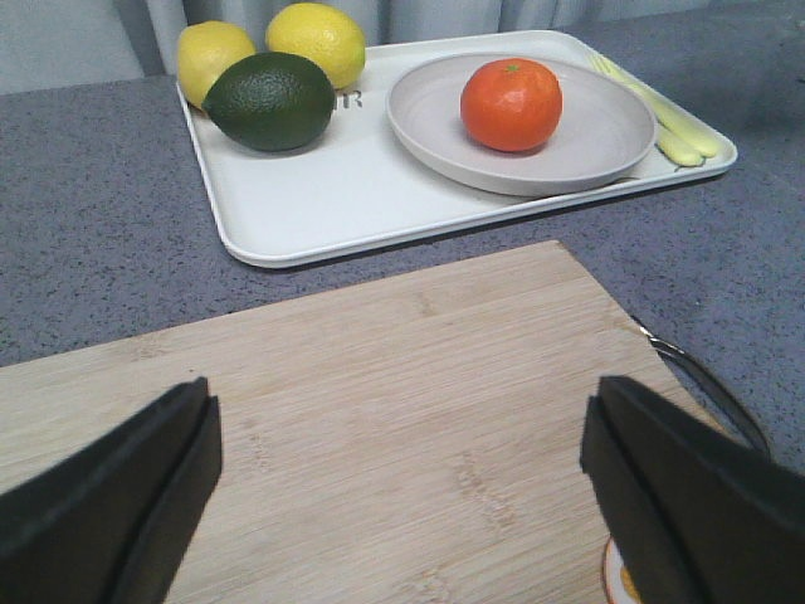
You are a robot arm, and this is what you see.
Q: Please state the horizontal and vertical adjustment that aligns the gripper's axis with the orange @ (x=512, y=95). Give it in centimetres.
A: Shift 7.8 cm to the right and 4.0 cm up.
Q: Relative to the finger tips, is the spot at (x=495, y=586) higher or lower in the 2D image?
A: In the 2D image, the spot at (x=495, y=586) appears lower than the finger tips.
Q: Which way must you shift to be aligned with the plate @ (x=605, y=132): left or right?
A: For the plate @ (x=605, y=132), it's right.
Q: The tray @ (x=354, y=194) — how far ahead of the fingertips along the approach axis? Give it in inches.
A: Roughly 11.9 in ahead of the tips.
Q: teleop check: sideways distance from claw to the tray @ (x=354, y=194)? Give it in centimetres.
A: I'd say 2.8 cm to the left.
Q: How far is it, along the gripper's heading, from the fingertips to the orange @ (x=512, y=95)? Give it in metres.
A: 0.335 m.
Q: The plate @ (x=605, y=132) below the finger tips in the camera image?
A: No.
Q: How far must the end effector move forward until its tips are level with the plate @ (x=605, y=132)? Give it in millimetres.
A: The plate @ (x=605, y=132) is 398 mm ahead.
